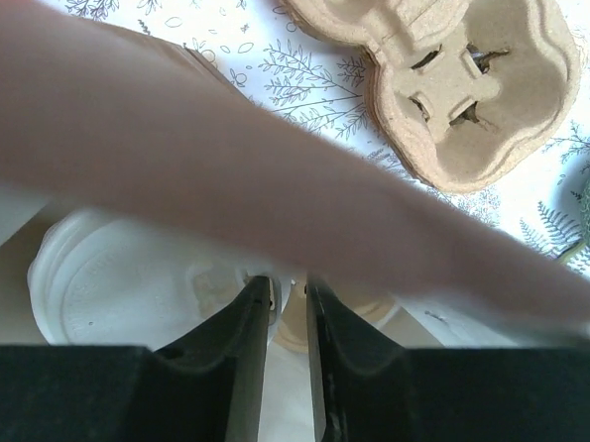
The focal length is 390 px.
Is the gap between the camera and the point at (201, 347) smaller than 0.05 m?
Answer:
no
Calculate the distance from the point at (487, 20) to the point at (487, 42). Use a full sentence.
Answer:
The real-world distance between the point at (487, 20) and the point at (487, 42) is approximately 0.015 m.
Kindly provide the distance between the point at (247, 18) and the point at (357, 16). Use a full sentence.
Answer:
The point at (247, 18) and the point at (357, 16) are 0.078 m apart.
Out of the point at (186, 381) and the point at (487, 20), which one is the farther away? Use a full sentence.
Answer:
Between the point at (186, 381) and the point at (487, 20), the one lying at greater depth is the point at (487, 20).
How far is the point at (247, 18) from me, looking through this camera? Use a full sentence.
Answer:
The point at (247, 18) lies at roughly 0.244 m from the camera.
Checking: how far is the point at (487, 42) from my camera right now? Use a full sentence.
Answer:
The photo places the point at (487, 42) at a depth of 0.231 m.
